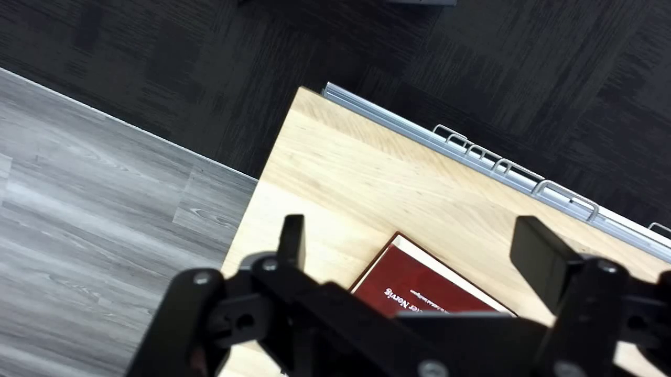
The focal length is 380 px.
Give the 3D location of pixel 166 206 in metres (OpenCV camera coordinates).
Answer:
(-0.619, 0.059, 1.398)

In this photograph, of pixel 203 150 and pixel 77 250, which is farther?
pixel 77 250

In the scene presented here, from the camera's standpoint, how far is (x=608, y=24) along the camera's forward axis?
1.222 m

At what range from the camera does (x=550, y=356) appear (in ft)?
0.240

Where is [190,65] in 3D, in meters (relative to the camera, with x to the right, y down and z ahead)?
(-0.474, -0.401, 1.239)

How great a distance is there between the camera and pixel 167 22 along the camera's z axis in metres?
1.196

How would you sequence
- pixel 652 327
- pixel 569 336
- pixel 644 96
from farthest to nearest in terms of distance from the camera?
pixel 644 96 > pixel 652 327 > pixel 569 336

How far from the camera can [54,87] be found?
1.255 meters

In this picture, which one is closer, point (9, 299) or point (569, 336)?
point (569, 336)

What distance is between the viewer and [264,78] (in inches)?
49.37

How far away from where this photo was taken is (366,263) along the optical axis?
0.461 m

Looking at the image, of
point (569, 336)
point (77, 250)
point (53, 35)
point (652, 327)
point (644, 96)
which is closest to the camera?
point (569, 336)

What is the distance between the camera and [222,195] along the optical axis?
4.566ft

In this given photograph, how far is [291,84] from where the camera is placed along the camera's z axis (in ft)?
4.134

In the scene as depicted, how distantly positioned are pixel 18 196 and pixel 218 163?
731mm

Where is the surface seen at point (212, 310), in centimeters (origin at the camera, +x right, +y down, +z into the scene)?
(-3.2, 3.1, 9.8)

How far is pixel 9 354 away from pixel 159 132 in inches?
45.63

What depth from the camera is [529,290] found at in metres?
0.476

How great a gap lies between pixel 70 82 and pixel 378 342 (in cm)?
151.4

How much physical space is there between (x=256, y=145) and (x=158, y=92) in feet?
1.173

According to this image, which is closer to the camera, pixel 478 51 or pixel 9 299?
pixel 478 51

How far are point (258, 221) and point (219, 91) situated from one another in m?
0.947

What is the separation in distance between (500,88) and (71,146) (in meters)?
1.470
